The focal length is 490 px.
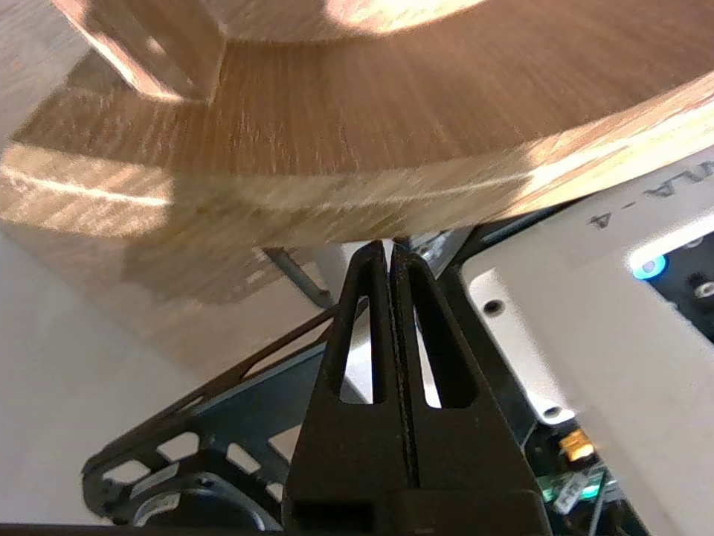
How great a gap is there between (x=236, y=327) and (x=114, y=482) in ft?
2.140

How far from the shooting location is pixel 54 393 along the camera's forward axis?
71.9 centimetres

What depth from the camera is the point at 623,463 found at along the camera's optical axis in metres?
0.149

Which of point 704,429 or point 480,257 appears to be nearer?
point 704,429

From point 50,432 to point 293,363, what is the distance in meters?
0.588

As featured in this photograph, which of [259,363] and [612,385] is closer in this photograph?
[612,385]

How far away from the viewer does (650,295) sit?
0.188 metres

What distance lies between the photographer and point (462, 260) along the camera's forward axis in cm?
27.4

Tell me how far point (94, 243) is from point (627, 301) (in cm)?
83.4

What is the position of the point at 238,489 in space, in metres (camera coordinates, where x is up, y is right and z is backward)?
(-0.149, -0.080, -0.321)

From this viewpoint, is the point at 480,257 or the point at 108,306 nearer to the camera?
the point at 480,257

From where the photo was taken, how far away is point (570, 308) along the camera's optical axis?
8.08 inches

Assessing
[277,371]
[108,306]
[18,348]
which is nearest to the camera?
[277,371]

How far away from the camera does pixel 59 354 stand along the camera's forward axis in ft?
2.499

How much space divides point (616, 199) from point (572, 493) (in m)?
0.208

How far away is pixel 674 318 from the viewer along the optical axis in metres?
0.174

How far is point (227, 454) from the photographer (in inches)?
12.85

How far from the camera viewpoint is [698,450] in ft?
0.451

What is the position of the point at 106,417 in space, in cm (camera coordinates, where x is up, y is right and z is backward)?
(-24.8, -41.8, -79.1)

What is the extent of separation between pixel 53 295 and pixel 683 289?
2.876 feet

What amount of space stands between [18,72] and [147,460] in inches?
21.31

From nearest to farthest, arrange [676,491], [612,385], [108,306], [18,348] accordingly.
1. [676,491]
2. [612,385]
3. [18,348]
4. [108,306]

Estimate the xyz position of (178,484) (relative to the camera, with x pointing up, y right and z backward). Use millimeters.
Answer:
(-142, -118, -313)
